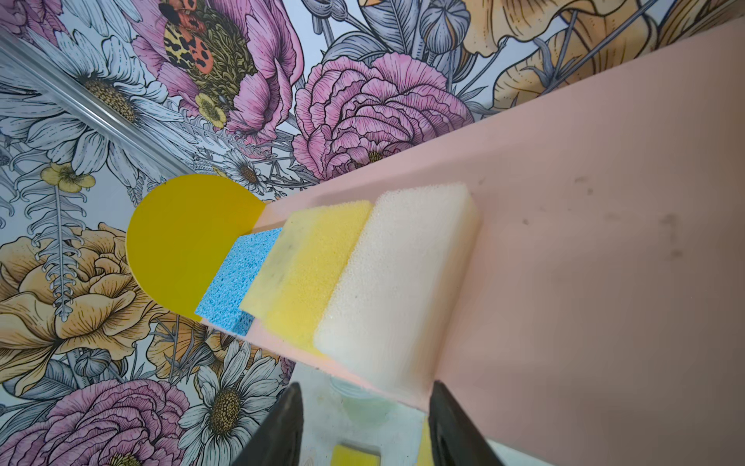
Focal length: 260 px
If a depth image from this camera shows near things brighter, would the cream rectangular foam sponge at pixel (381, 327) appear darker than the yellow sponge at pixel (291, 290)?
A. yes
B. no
B.

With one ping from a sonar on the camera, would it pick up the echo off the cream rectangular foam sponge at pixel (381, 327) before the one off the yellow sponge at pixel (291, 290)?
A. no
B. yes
B.

